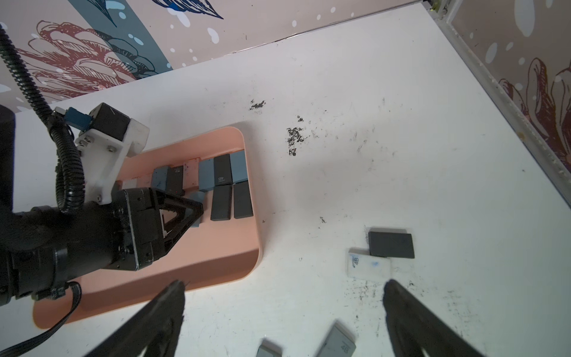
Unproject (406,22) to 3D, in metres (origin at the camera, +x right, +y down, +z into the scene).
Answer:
(0.224, -0.261, 0.363)

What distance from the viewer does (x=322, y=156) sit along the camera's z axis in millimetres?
289

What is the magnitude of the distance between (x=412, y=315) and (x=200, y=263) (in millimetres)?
246

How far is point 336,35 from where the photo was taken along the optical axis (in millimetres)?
378

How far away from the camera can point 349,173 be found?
27.4 centimetres

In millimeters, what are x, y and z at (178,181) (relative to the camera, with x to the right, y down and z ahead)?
(-155, 6, 296)

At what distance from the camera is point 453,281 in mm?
213

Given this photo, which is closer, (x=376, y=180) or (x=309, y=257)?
(x=309, y=257)

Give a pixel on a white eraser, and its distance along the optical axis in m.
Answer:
[367, 267], 0.221 m

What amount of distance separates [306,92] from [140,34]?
33.7cm

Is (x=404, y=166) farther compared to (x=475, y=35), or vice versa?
(x=475, y=35)

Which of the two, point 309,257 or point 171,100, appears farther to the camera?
point 171,100

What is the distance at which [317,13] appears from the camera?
39.9 cm

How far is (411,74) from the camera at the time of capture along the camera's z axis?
0.32 meters

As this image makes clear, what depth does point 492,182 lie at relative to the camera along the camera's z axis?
0.24 metres

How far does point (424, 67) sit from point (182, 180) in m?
0.41

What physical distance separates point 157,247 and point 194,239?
9.2 cm

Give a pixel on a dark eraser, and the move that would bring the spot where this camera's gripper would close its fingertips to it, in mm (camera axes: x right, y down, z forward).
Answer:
(391, 244), offset (121, 21, 131)

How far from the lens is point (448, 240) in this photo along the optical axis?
0.23 m
